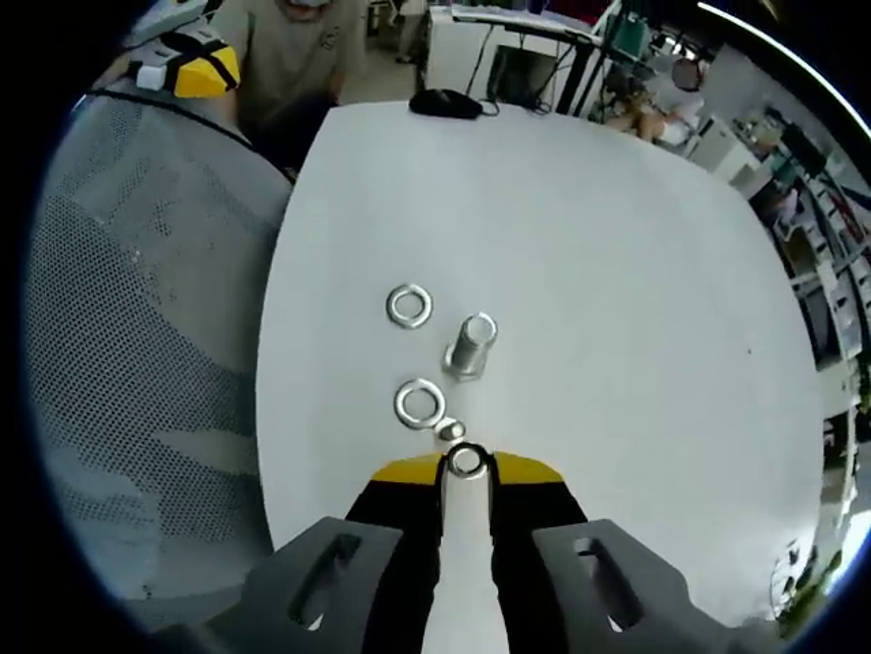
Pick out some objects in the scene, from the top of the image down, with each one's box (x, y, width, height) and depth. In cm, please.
- black computer mouse: [410, 89, 73, 31]; 33.4 cm
- silver metal washer: [387, 283, 46, 47]; 21.7 cm
- silver metal bolt: [444, 312, 54, 68]; 17.0 cm
- silver metal washer: [393, 379, 52, 52]; 20.0 cm

